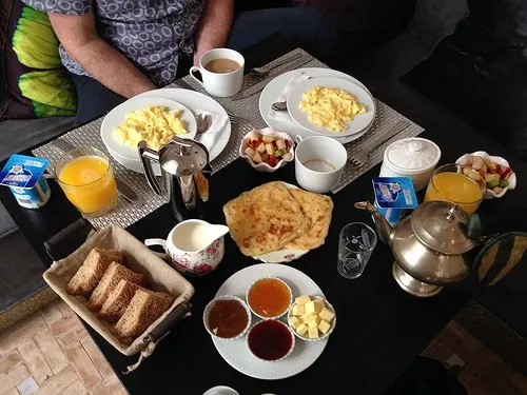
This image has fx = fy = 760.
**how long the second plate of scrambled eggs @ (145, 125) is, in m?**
0.19 meters

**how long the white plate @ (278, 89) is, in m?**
0.24 meters

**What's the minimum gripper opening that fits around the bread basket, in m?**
0.16 meters

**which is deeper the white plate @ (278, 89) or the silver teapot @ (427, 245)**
the white plate

